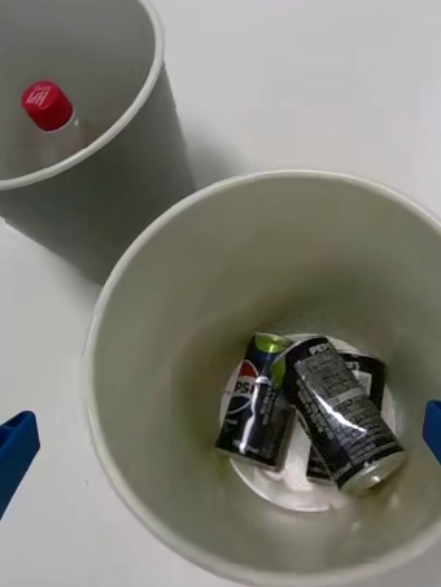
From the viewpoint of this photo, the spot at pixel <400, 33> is 59 cm away.
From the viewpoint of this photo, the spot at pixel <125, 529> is 45 cm away.
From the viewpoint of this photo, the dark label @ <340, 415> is 36 cm away.
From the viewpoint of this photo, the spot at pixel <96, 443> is 25 cm away.
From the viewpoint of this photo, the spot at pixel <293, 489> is 41 cm away.
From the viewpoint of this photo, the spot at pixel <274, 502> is 41 cm away.
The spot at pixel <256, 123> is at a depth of 59 cm.
